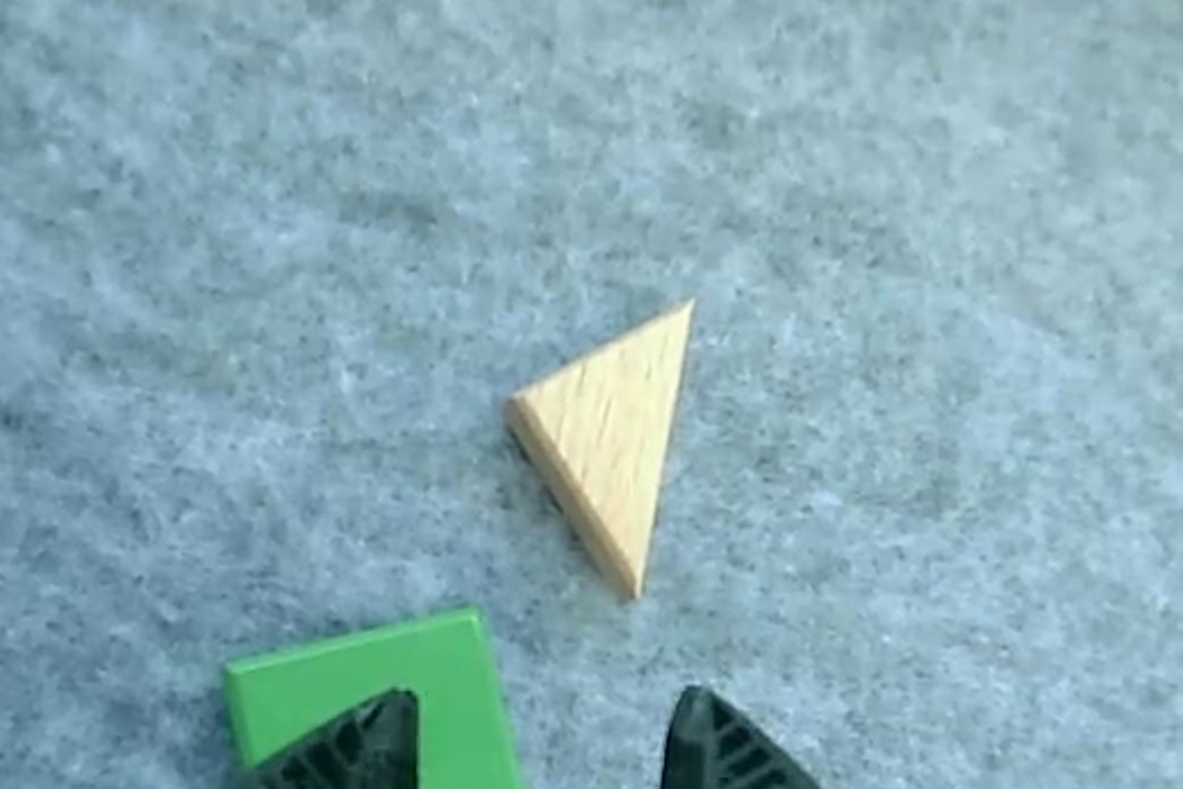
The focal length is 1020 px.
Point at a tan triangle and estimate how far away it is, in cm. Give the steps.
Position in the image: (594, 424)
Edge pixels: (509, 423), (666, 452)
Apparent size = √((666 - 509)² + (452 - 423)²) = 160 px
Actual size ≈ 2.3 cm
Depth = focal length × actual size / apparent size = 1020 × 2.3 / 160 = 14.7 cm
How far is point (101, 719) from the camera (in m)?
0.136
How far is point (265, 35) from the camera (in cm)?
16.2
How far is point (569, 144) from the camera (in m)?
0.170
